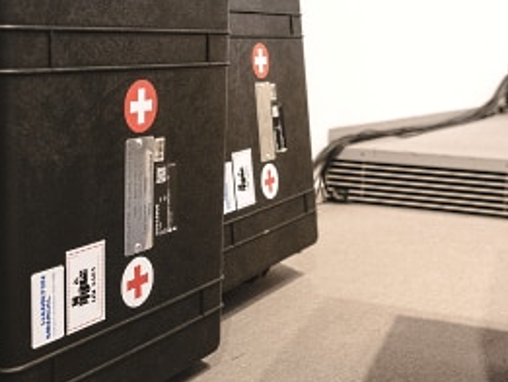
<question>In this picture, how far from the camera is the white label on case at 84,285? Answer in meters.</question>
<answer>1.350 meters</answer>
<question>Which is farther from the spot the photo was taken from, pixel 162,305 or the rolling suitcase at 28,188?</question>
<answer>Pixel 162,305</answer>
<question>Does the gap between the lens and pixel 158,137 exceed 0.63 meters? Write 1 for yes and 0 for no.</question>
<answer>1</answer>
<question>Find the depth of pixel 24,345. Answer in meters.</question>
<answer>1.259 meters</answer>
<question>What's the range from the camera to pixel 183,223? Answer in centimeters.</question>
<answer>155.0 centimeters</answer>
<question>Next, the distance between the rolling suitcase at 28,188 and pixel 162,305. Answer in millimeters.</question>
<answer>402 millimeters</answer>
